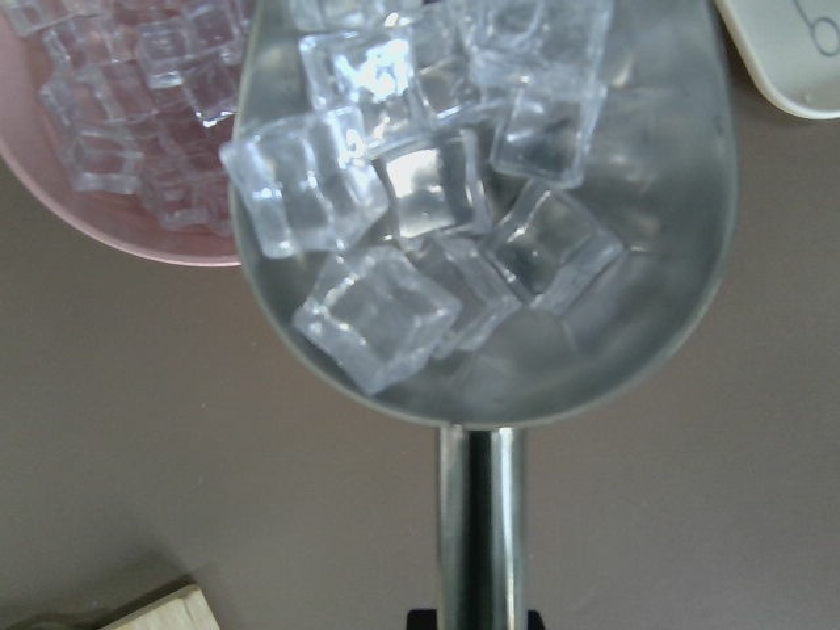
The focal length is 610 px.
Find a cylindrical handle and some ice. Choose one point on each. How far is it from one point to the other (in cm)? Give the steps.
Cylindrical handle: pixel (482, 462), depth ≈ 10.8 cm
Ice: pixel (374, 314), depth ≈ 12.2 cm
Difference across the image ≈ 3.3 cm
Depth difference = 12.2 - 10.8 = 1.4 cm
Total distance = sqrt(difference across the image^2 + depth difference^2) = sqrt(3.3^2 + 1.4^2) = 3.6 cm
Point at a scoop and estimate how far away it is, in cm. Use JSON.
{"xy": [660, 173], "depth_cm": 12.7}
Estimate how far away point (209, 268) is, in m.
0.308
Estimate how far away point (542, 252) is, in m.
0.124
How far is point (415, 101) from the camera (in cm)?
12.5
